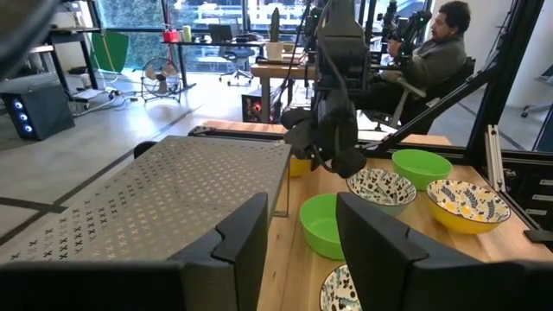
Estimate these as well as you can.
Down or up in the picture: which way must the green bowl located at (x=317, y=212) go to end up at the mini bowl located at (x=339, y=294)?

Down

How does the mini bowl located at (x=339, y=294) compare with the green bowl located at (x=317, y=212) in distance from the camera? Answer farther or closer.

Closer

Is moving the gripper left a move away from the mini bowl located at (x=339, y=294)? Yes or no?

Yes

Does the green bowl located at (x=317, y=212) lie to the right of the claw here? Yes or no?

Yes

